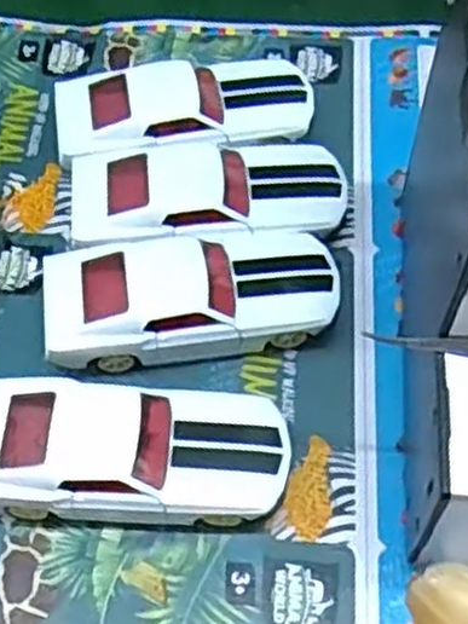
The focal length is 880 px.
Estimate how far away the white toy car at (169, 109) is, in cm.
44.7
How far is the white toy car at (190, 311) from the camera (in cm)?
39.0
